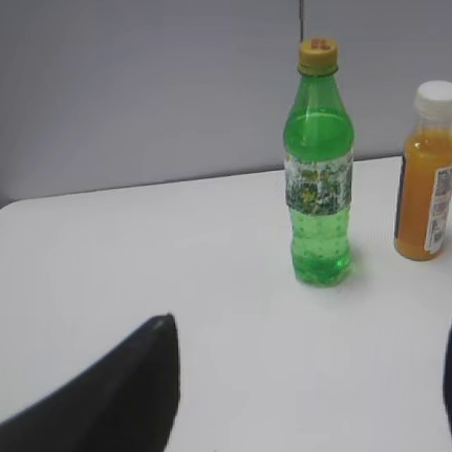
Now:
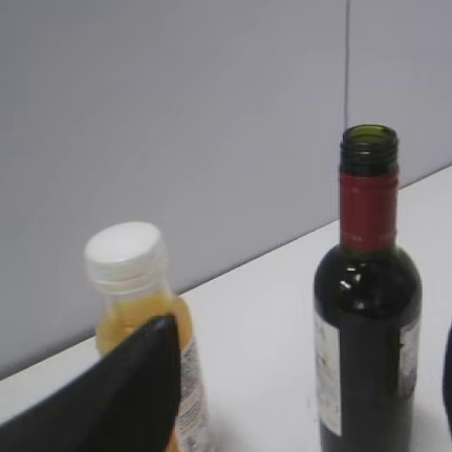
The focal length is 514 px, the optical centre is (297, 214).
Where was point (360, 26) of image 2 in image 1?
out of view
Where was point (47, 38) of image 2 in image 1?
out of view
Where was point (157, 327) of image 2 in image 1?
on the gripper
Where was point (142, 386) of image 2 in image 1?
on the gripper
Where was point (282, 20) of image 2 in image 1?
out of view
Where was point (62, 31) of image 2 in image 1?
out of view
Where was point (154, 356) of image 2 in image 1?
on the gripper
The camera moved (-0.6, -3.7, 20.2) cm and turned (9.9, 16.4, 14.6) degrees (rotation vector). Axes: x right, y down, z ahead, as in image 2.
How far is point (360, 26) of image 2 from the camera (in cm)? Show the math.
Same point in image 1: out of view, so can't triangulate
Depth ≈ 56.5 cm
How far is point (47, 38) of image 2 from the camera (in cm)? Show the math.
Same point in image 1: out of view, so can't triangulate
Depth ≈ 37.2 cm
